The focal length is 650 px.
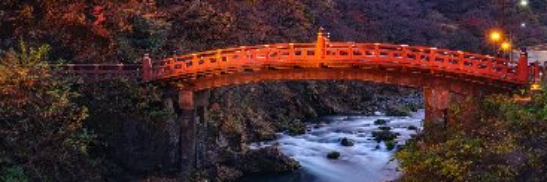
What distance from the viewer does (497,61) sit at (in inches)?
991

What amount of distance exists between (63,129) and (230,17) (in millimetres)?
15285

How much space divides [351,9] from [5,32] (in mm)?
44212

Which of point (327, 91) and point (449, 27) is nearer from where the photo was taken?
point (327, 91)

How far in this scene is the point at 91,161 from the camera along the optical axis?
24608mm

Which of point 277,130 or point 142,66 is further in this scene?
point 277,130

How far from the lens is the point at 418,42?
68597 mm

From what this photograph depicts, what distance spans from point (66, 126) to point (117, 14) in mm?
9068

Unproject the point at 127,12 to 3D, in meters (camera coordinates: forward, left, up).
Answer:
(30.91, 7.06, 3.78)

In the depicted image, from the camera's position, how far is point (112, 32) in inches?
1196

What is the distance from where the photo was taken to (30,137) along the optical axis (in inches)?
862

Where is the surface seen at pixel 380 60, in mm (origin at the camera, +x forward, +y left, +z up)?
(25985, -4203, 1209)

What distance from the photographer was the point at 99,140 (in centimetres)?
2553

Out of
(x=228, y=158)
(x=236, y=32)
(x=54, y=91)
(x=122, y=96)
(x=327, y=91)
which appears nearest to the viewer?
(x=54, y=91)

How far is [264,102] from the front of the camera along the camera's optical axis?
45.7 m

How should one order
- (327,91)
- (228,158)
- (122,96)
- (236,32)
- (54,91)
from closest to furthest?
1. (54,91)
2. (122,96)
3. (228,158)
4. (236,32)
5. (327,91)

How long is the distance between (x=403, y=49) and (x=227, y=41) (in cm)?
1318

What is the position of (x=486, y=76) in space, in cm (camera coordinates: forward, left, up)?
(2492, -791, 54)

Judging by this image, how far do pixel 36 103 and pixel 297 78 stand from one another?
35.6 ft

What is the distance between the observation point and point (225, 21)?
35065 millimetres

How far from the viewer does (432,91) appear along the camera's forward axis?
26805mm

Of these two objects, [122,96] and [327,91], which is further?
[327,91]

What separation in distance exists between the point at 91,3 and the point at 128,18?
75.7 inches
